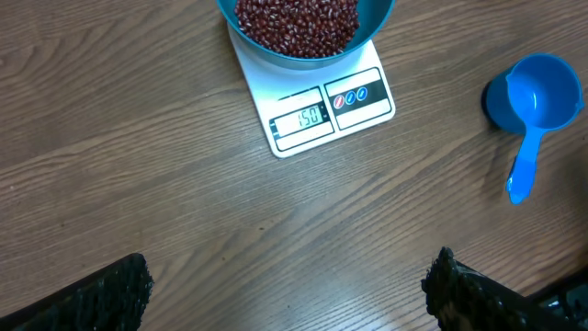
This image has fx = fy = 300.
- Robot, how far are your fingertips from the bright blue scoop?
- ~429mm
- Along the line the hand is pointing, how far ahead of the fingertips does the small white scale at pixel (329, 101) lie?
- ~266mm
- Fingertips to the display: how far?
- ~257mm
- Tell me whether the small white scale sits left of the fingers.
- Nope
